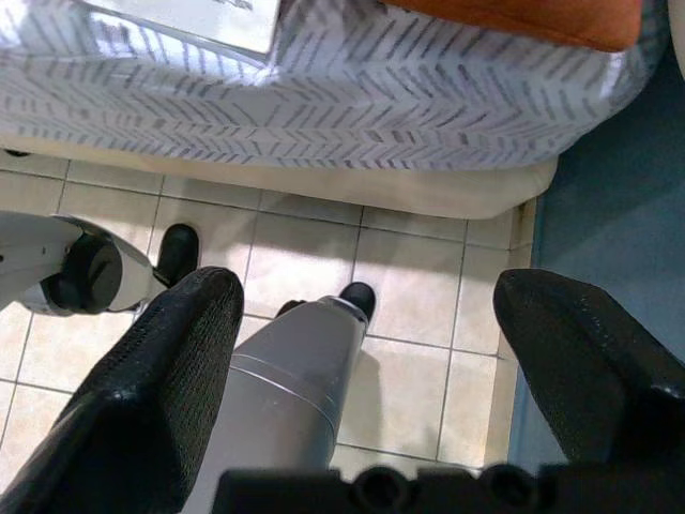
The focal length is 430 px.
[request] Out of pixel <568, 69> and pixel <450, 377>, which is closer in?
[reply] Pixel <568, 69>
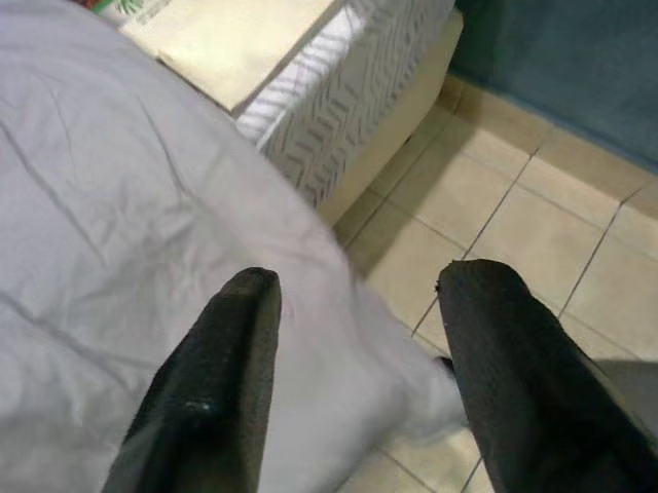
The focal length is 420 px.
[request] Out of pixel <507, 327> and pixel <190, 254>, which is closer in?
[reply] Pixel <507, 327>
